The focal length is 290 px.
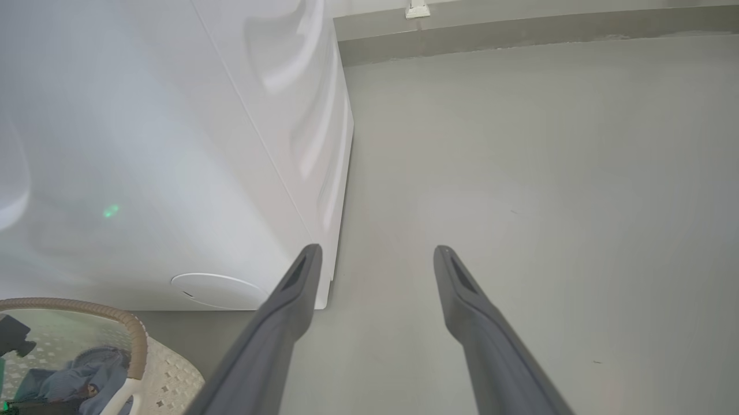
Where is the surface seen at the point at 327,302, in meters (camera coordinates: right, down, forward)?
(-0.054, 0.123, 0.367)

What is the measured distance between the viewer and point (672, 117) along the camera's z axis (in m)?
0.479

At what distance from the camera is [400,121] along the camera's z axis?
1.997ft

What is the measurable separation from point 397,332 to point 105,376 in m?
0.357

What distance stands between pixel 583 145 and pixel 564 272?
0.260 metres

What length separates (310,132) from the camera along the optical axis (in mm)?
339

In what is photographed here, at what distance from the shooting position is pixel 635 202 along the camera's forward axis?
389mm

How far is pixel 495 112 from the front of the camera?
1.880 ft

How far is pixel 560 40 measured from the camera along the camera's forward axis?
70.8 centimetres

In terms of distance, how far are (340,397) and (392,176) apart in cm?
34.4

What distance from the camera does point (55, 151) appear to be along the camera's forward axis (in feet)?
0.521

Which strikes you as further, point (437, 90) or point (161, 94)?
point (437, 90)

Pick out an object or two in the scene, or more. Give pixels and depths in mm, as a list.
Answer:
- washing machine [144,144]: 154 mm

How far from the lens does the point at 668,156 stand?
1.405 feet

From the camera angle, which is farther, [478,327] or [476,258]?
[476,258]

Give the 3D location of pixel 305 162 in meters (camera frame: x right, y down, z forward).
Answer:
(-0.070, -0.051, 0.315)

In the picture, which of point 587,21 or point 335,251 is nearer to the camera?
point 335,251

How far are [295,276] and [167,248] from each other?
0.221 m
